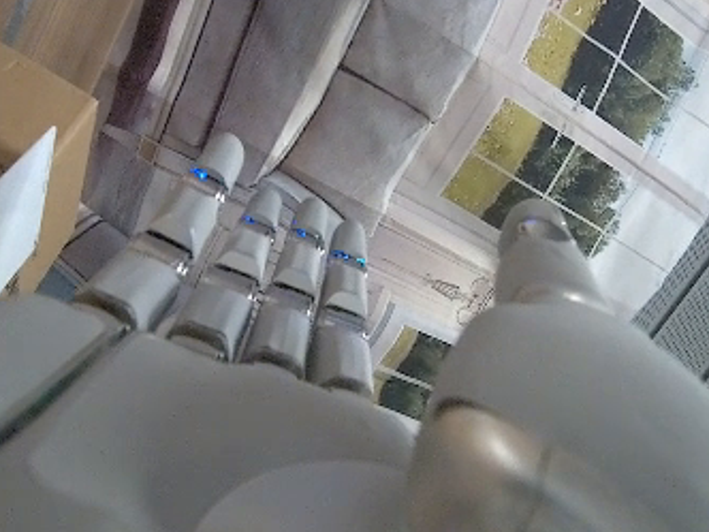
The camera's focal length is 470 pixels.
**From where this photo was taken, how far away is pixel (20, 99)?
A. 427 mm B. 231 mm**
B. 231 mm

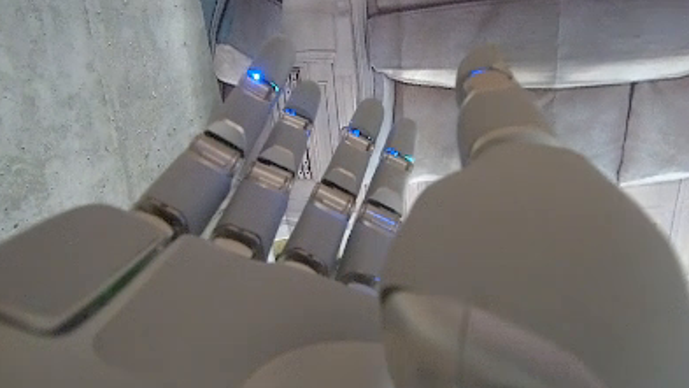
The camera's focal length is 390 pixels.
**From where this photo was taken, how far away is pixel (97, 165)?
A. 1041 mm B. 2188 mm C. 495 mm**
C. 495 mm

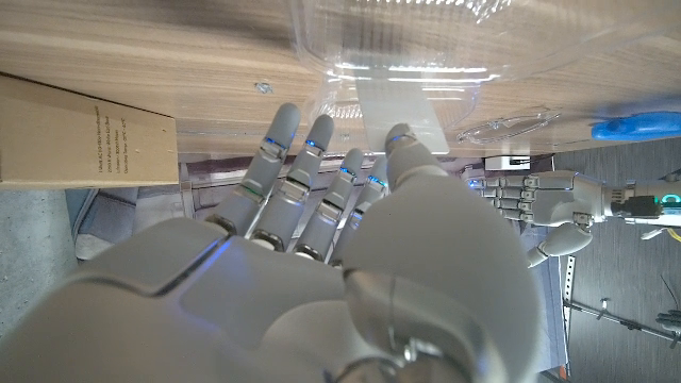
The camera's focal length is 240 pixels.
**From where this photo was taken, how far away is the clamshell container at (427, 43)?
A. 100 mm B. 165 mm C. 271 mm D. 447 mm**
B. 165 mm

